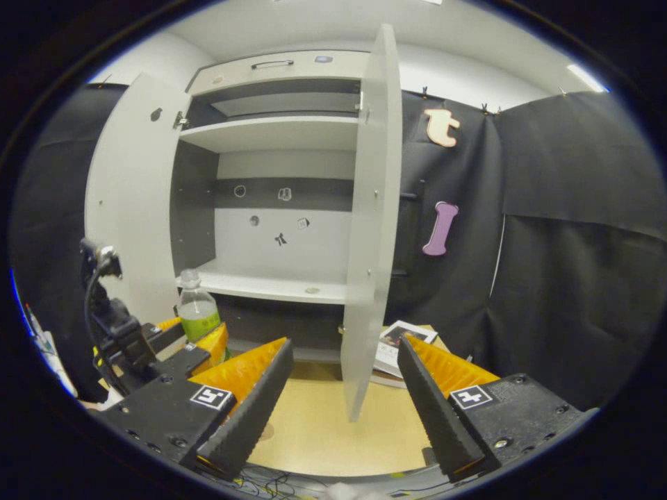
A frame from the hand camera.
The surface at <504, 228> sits 86.0 cm from the camera.
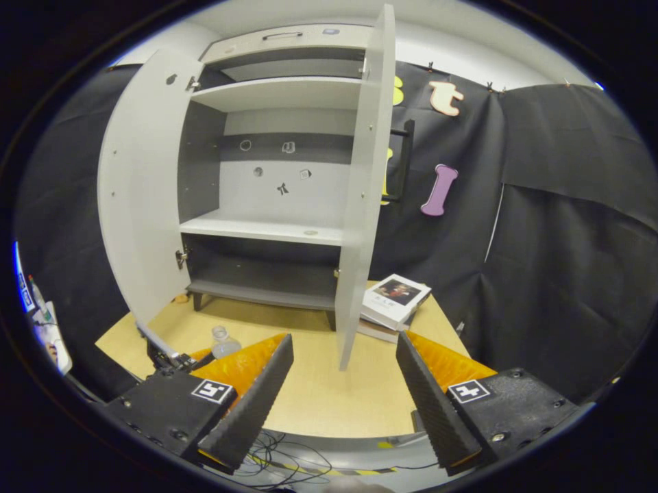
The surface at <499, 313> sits 80.9 cm from the camera.
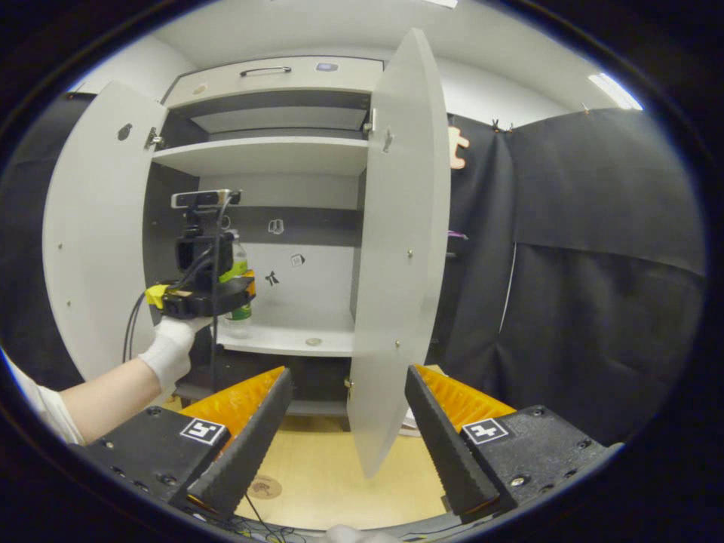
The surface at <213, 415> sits 7.3 cm from the camera.
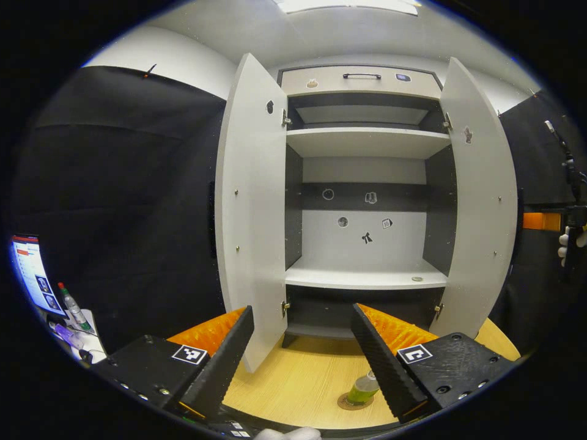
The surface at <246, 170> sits 30.4 cm from the camera.
